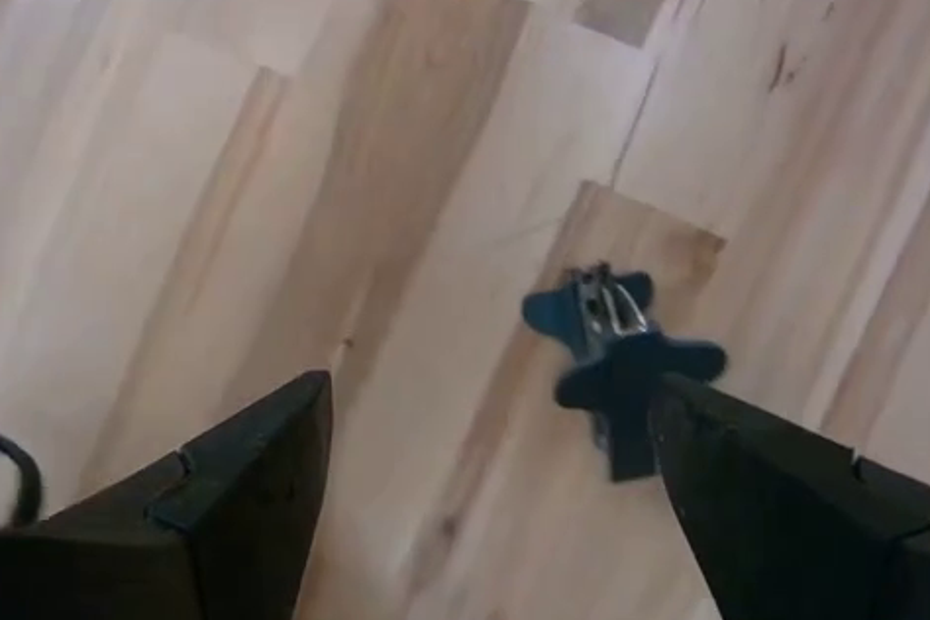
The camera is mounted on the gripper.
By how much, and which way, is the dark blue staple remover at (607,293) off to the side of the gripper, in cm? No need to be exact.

4 cm to the right.

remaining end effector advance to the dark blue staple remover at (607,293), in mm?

That'd be 64 mm.

